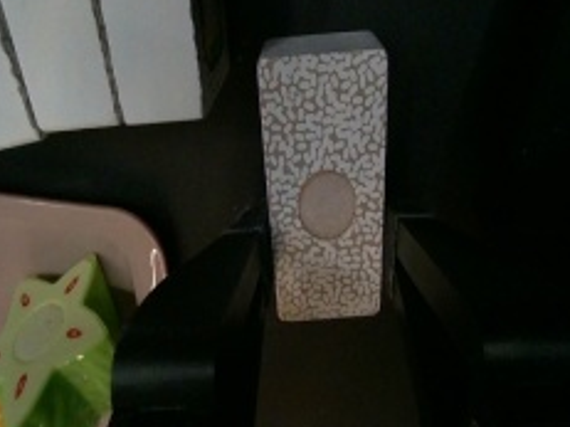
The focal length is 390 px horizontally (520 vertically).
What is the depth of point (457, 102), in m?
0.132
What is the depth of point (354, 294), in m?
0.128
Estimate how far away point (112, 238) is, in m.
0.146
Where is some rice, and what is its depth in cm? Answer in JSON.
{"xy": [329, 174], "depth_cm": 11.6}
